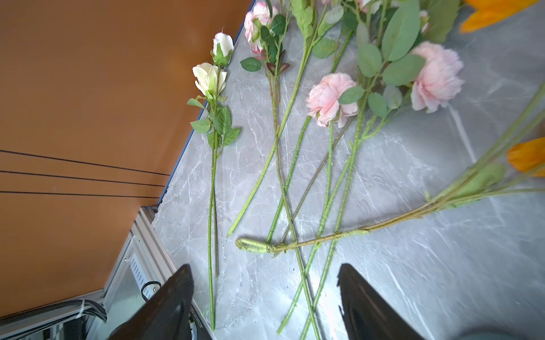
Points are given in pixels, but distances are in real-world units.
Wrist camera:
Q1. Compute the norm of the vector from pixel 137,195 to pixel 438,327. A rough figure will do. Don't use digits.
A1. twenty-four inches

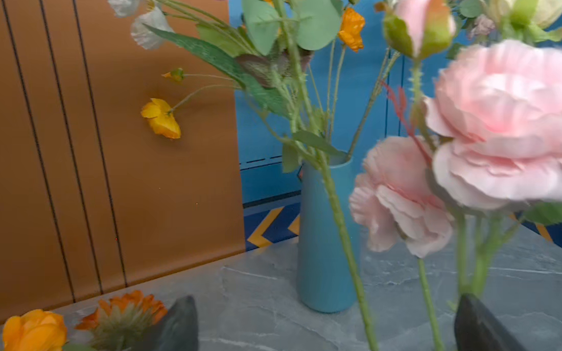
Q2. Compute the norm of the vector from pixel 174,325 to pixel 309,35. A rough figure will do. Don't use digits.
A2. six inches

